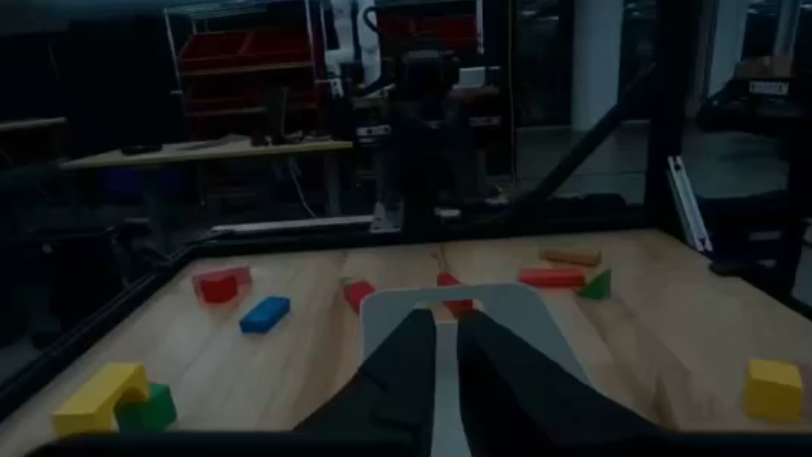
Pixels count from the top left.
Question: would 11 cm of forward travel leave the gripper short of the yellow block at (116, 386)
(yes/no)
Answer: Yes.

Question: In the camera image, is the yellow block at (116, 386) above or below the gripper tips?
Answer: Below.

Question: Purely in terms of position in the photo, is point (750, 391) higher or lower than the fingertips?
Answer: Lower.

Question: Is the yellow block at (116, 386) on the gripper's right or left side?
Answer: Left.

